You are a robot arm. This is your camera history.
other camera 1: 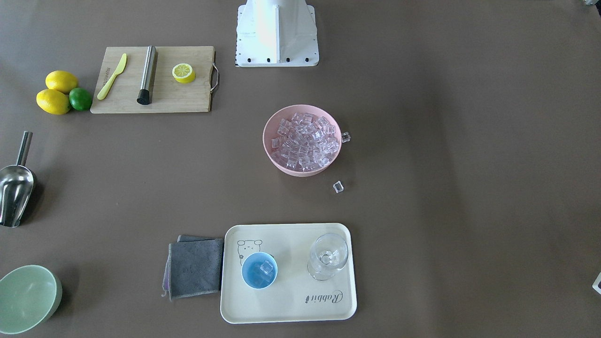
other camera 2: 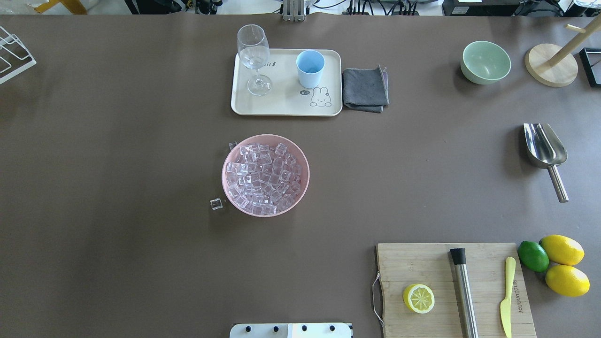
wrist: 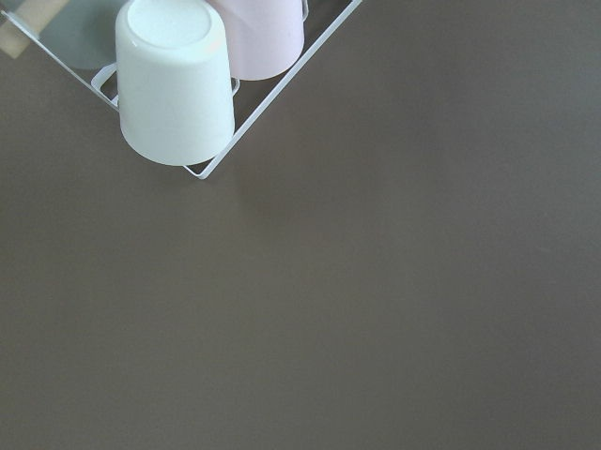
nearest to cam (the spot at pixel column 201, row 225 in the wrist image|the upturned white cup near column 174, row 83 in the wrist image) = upturned white cup near column 174, row 83 in the wrist image
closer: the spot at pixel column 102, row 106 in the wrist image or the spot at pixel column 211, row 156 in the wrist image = spot at pixel column 211, row 156 in the wrist image
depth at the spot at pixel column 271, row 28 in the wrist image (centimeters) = 24.2
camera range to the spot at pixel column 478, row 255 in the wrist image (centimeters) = 33.1
